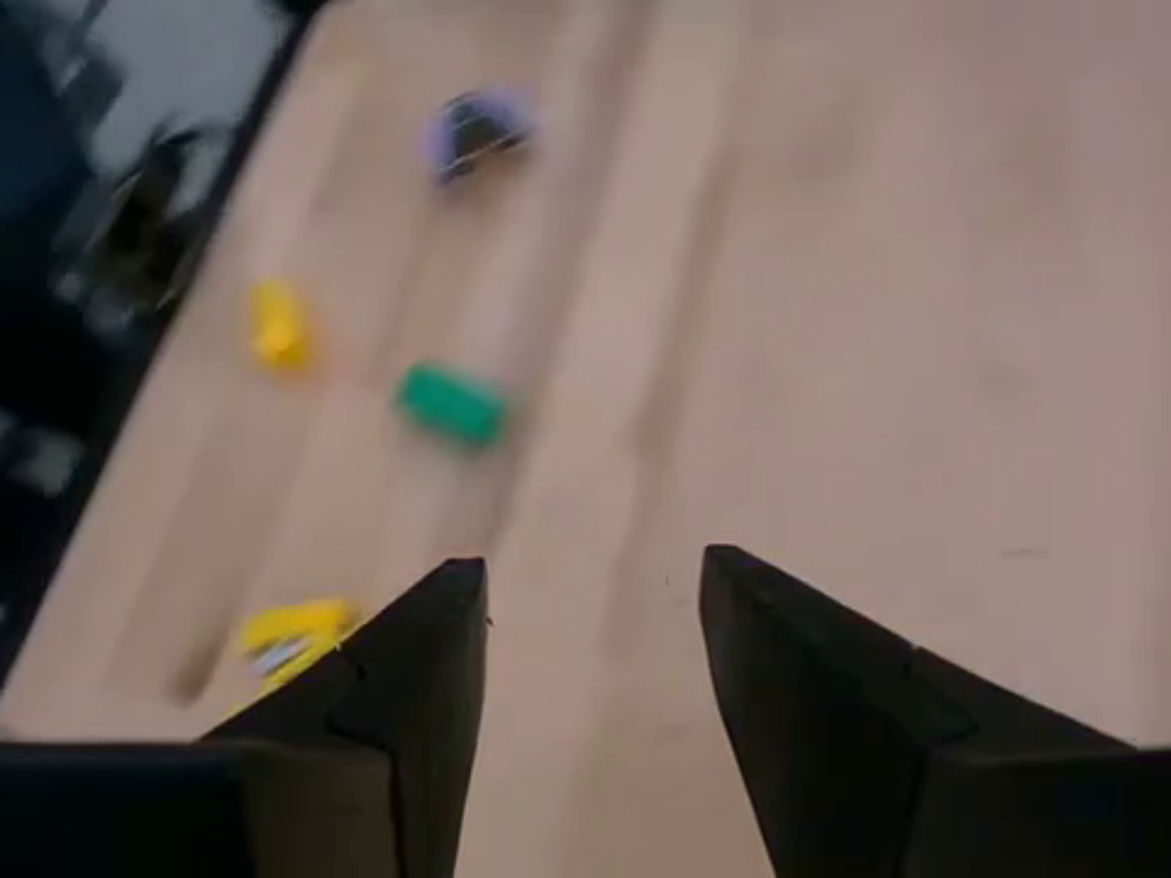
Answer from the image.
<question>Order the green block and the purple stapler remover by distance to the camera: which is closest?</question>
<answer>The green block is closer to the camera.</answer>
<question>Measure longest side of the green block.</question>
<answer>It's 0.04 m long.</answer>
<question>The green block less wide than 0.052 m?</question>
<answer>Yes</answer>
